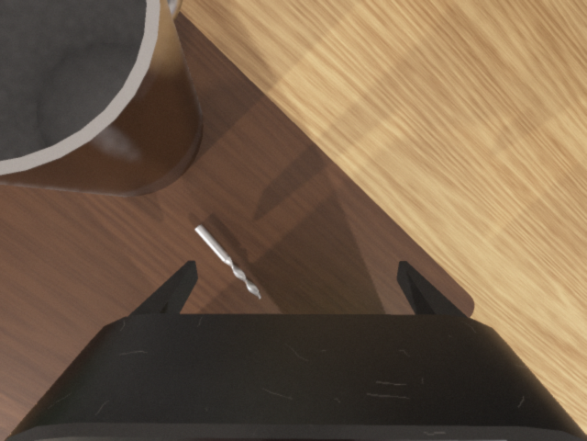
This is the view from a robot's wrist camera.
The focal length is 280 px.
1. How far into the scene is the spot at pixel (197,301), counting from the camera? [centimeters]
approximately 17.4cm
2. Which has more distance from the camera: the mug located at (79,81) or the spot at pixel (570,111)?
the spot at pixel (570,111)
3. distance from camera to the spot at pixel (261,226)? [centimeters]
approximately 18.0cm
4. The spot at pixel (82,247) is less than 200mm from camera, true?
yes
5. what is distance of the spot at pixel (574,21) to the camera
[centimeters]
approximately 22.6cm
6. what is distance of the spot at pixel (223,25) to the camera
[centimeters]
approximately 17.1cm
